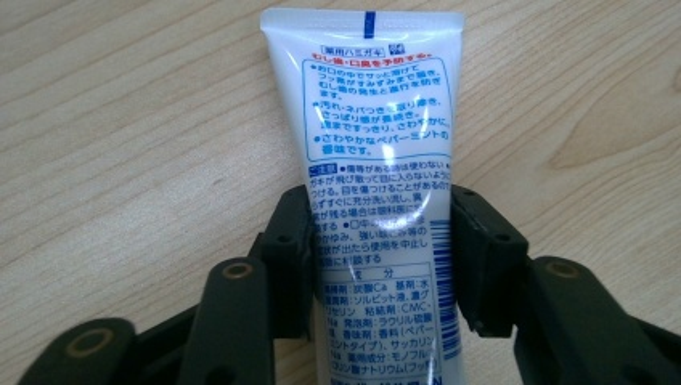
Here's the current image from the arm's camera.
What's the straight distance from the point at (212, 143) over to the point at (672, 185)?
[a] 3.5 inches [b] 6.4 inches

b

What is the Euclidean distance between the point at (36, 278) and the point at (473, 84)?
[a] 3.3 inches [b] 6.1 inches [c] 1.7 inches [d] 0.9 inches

b

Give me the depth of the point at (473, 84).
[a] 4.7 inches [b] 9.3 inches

a

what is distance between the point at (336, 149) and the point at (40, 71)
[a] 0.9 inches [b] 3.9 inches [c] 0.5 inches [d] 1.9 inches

b

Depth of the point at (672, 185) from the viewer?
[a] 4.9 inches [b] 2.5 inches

a

